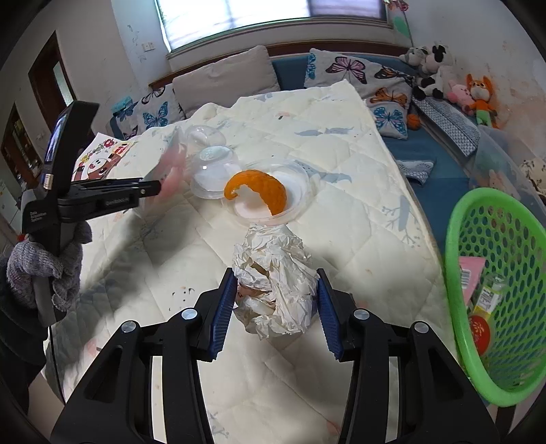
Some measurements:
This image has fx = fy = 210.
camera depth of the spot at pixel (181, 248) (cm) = 20
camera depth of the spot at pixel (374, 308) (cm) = 13
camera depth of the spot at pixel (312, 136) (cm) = 30
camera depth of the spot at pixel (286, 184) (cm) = 24
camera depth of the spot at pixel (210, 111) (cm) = 45
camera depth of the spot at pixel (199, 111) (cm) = 47
